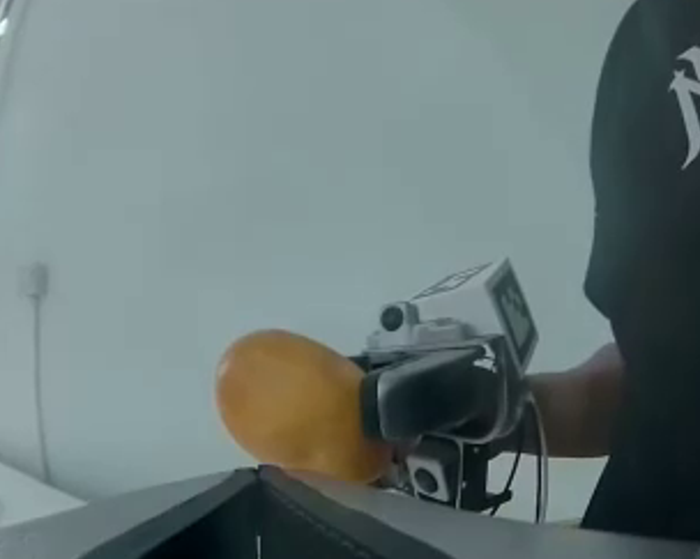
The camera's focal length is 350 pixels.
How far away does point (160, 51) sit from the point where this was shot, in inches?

27.6

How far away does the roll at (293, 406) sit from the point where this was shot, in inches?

4.9

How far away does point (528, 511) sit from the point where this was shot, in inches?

21.4

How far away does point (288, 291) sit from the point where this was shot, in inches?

24.7

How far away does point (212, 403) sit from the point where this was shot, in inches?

24.0

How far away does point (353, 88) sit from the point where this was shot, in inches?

26.2

